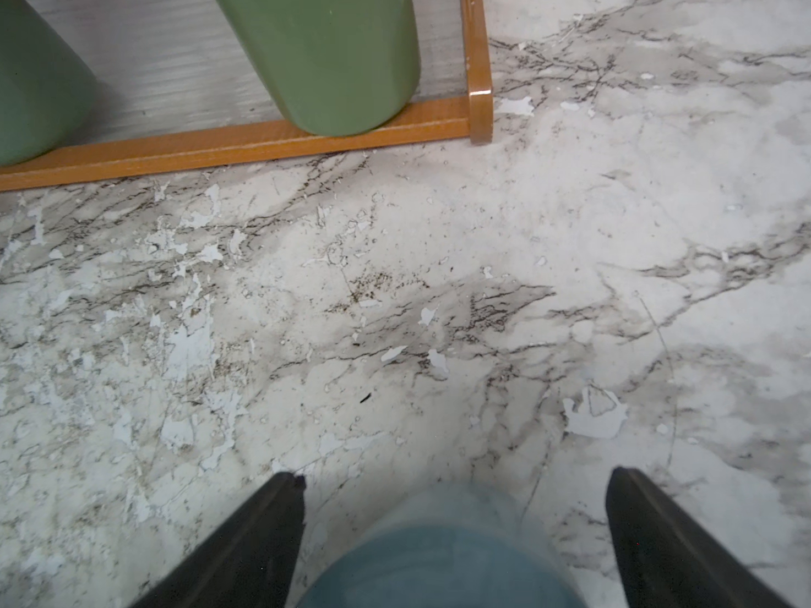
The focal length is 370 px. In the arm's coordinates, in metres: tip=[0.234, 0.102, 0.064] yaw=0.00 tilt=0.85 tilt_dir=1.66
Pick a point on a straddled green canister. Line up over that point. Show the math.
Straddled green canister: at (321, 14)
Spot straight below the gripper: (475, 477)
Offset right in the picture ≈ -0.049 m
Offset up in the picture ≈ 0.142 m
Picture right, in the arm's axes = (cos(yaw), sin(yaw)) = (cos(0.00), sin(0.00)) = (1.000, 0.000)
Picture up, in the arm's axes = (-sin(yaw), cos(yaw)) = (0.000, 1.000)
Move = offset right × picture right + offset up × picture up = -0.049 × (1.000, 0.000) + 0.142 × (0.000, 1.000) = (-0.049, 0.142) m
Goal = tip + move = (0.234, 0.102) + (-0.049, 0.142) = (0.185, 0.244) m
Distance to move = √((-0.049)² + 0.142²) = 0.150 m
Lined up before the move (within 0.02 m)? 0.150 ≥ 0.02, so no
